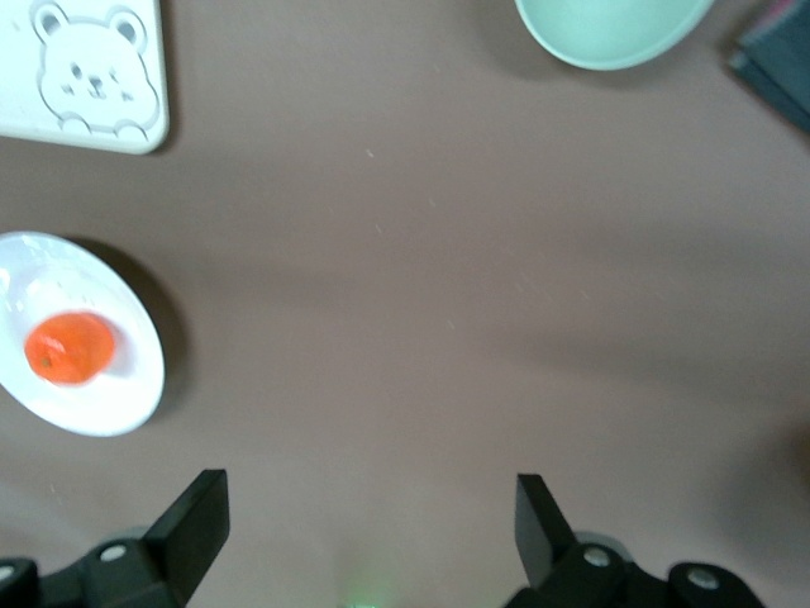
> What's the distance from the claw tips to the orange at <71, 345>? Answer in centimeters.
43.9
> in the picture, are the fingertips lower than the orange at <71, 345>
yes
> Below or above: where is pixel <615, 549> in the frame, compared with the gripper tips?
below
